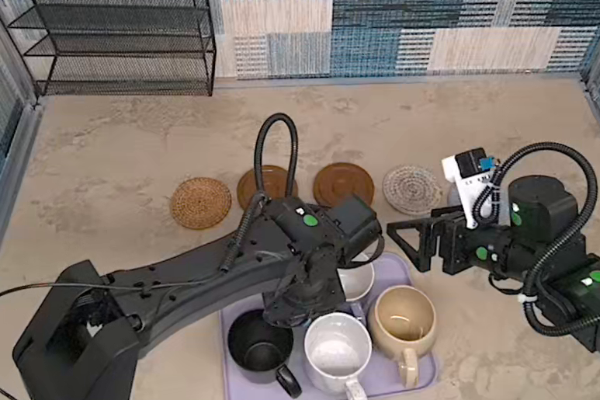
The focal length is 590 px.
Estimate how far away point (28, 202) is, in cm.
106.1
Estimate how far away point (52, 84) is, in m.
1.12
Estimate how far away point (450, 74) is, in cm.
126.6
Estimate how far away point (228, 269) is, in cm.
52.7
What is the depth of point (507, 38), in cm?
120.1
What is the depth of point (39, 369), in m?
0.48
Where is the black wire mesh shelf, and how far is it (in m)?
(86, 3), 1.111 m
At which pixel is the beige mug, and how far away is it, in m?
(403, 318), 0.893 m
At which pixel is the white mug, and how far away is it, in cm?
(338, 346), 86.6 cm
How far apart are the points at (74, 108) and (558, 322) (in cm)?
97.1
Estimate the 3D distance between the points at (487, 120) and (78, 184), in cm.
80.3
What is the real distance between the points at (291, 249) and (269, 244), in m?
0.02
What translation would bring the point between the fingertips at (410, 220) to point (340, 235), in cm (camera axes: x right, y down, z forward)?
-10.8, -0.4, -14.7
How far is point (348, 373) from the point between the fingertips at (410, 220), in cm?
21.6
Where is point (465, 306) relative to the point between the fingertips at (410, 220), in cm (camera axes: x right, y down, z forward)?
11.0, 15.1, 12.3
